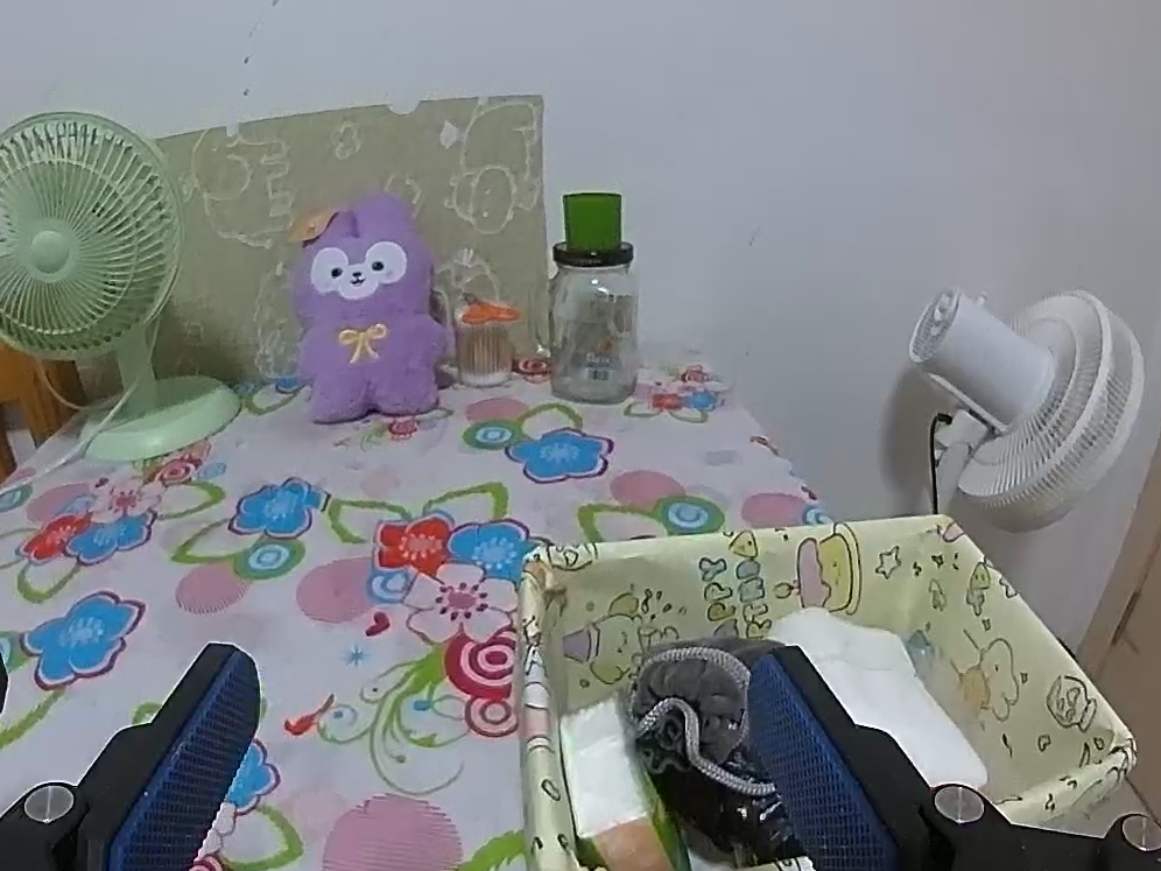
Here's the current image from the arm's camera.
Q1. Can you tell me if the purple plush toy is too wide for a gripper that opens to 2.2 inches? Return a boolean.
A1. true

Q2. On the image's horizontal axis, does the purple plush toy fall left or right of the yellow cartoon-print box near (1054, 745)?
A2. left

Q3. Where the purple plush toy is the reference, is the white fan right or left of it in the photo?
A3. right

Q4. Considering only the image's vertical axis, to reach the white fan, which way does the yellow cartoon-print box near (1054, 745) need to move?
A4. up

